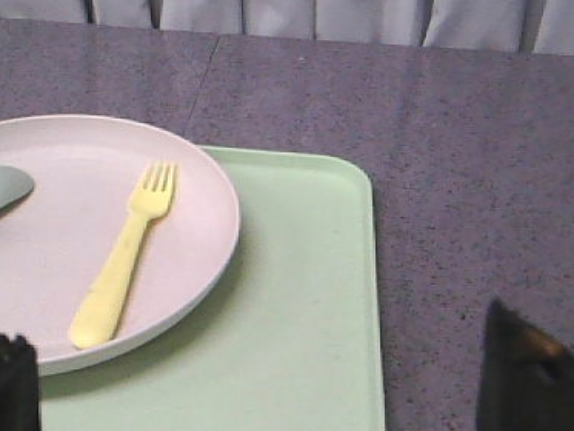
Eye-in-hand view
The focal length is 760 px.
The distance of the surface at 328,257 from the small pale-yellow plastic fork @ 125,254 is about 4.7 inches.
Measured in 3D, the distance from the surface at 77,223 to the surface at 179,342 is 4.6 inches.
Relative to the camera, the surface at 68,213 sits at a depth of 18.6 inches.
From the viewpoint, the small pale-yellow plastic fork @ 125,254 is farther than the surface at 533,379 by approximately 13.1 inches.
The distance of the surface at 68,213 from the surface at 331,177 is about 7.0 inches.
